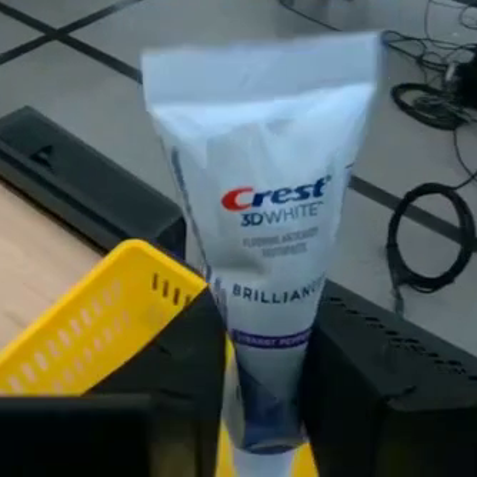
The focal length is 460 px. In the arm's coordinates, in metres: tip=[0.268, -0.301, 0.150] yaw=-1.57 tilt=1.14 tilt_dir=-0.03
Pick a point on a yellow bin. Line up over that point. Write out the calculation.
Yellow bin: pixel (83, 337)
Spot straight below the gripper: (252, 300)
Error right in the picture ≈ -0.062 m
Error up in the picture ≈ 0.052 m, ignoring height (the point only appears below the landing spot because of the viewpoint)
Picture right, in the arm's axes = (cos(yaw), sin(yaw)) = (cos(-1.57), sin(-1.57)) = (0.001, -1.000)
Picture up, in the arm's axes = (-sin(yaw), cos(yaw)) = (1.000, 0.001)
Move = error right × picture right + error up × picture up = -0.062 × (0.001, -1.000) + 0.052 × (1.000, 0.001) = (0.052, 0.062) m
New position = tip + move = (0.268, -0.301) + (0.052, 0.062) = (0.320, -0.239) m
Length of the move = √(0.052² + 0.062²) = 0.081 m
Lined up to begin with (within 0.02 m)? 0.081 ≥ 0.02, so no
